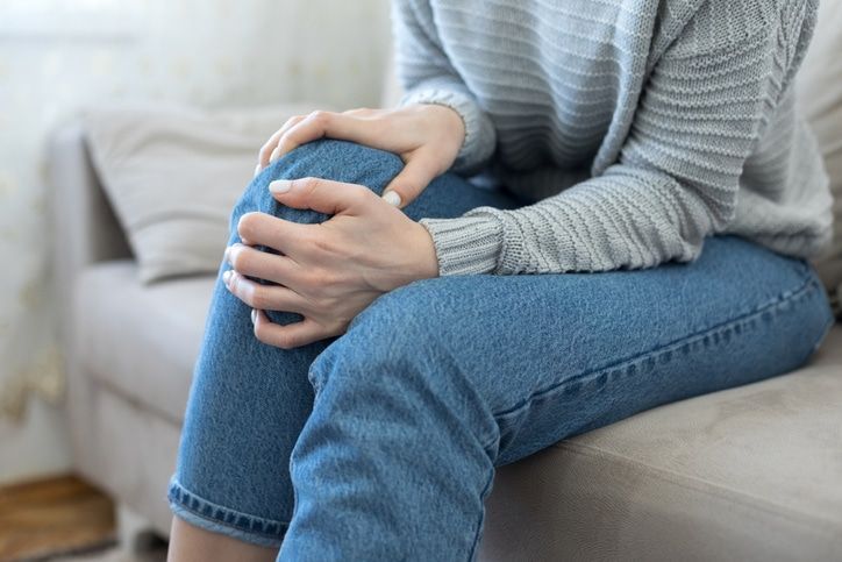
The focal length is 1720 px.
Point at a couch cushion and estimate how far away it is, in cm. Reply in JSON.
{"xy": [178, 176], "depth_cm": 262.1}
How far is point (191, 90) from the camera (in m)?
3.012
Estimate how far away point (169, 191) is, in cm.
259.8
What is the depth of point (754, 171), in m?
1.848
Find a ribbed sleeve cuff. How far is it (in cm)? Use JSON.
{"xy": [472, 126], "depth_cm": 185.8}
